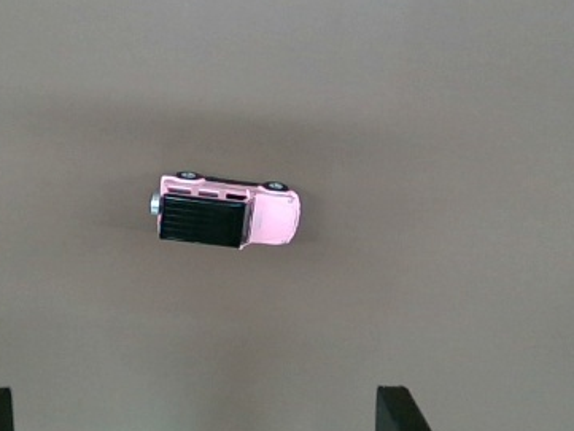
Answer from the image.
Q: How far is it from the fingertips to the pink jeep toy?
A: 0.360 meters.
